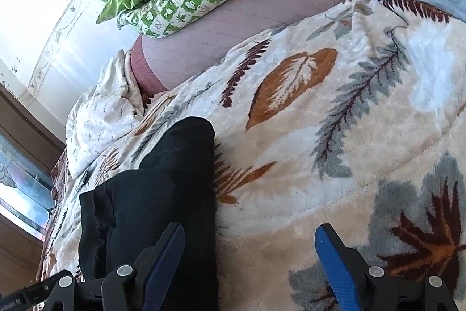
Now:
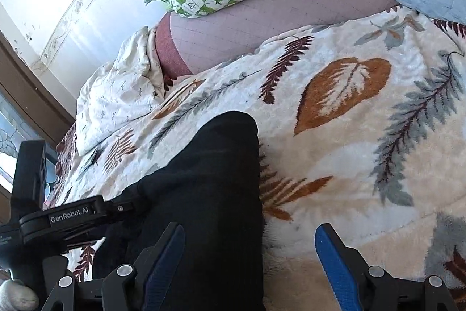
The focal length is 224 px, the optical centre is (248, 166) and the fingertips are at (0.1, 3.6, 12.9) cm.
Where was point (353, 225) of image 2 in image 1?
[292, 201]
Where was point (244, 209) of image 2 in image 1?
[203, 202]
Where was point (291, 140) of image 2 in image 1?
[242, 136]
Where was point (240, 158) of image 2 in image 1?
[196, 157]
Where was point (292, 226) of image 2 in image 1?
[236, 208]
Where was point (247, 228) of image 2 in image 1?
[203, 216]
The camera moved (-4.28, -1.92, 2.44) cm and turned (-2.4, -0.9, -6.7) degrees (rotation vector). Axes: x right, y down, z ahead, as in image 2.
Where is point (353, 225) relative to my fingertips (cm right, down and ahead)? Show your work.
Same point in image 1: (292, 201)
Lens distortion: too large to triangulate
Estimated depth ≈ 14.9 cm
Right of the camera ≈ 7.8 cm
Down from the camera ≈ 4.4 cm
From the fingertips = (right, down, depth) - fingertips = (7.8, 4.4, 14.9) - (0.1, 3.6, 12.9) = (7.7, 0.8, 2.0) cm
Between the fingers? no
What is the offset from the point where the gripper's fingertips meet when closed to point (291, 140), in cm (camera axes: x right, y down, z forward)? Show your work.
Same point in image 1: (242, 136)
Lens distortion: small
With the camera's turn undone = (242, 136) rotated by (2.4, 0.9, 6.7) degrees = (250, 126)
Shift in x = 250 - 291 = -41 px
Pixels from centre = 250 - 248 = 2 px
Depth = (focal length * move right - pixels from centre * move ahead) / shift = (224 * (-4.28) - 2 * 2.44) / (-41) = (-958.72 - 4.88) / (-41) = -963.6 / (-41) = 23.5 cm
Right of the camera = (x - centre x) * depth / focal length = (291 - 248) * 23.5 / 224 = 4.5 cm
Down from the camera = (y - centre y) * depth / focal length = (140 - 166) * 23.5 / 224 = -2.7 cm
From the fingertips = (right, down, depth) - fingertips = (4.5, -2.7, 23.5) - (0.1, 3.6, 12.9) = (4.4, -6.3, 10.6) cm
Between the fingers? no
